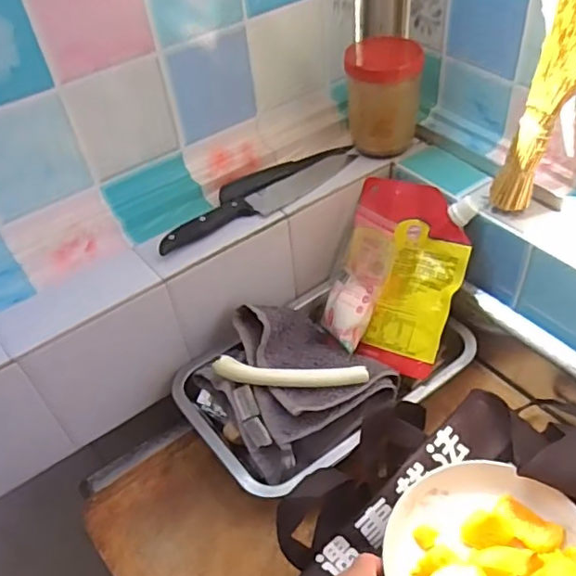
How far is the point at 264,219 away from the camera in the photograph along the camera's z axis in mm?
635

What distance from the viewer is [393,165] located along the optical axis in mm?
699

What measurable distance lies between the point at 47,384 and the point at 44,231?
149mm

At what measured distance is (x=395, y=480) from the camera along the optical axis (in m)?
0.529

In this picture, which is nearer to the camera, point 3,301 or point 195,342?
point 3,301

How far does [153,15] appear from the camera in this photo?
575 mm

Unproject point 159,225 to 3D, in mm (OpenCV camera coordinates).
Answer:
(-134, -63, 645)

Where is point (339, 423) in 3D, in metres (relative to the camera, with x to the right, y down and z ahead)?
(0.050, 0.133, 0.568)

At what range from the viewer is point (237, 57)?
648 millimetres

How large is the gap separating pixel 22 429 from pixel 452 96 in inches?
22.82

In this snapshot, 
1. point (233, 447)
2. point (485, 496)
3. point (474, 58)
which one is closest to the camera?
point (485, 496)

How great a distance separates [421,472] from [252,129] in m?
0.426

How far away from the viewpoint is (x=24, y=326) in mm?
566

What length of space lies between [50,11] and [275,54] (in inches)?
9.35

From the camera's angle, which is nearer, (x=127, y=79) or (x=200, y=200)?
(x=127, y=79)

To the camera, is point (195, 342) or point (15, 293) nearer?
point (15, 293)

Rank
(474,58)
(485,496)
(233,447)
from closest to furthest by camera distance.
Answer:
(485,496) < (233,447) < (474,58)

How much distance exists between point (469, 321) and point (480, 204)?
127 millimetres

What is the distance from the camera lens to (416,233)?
0.651m

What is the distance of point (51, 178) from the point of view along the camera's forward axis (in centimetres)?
59.0

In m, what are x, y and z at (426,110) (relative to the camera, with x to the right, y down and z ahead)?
(0.164, -0.205, 0.723)

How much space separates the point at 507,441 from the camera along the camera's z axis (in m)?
0.557

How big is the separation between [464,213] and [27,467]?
0.516 metres
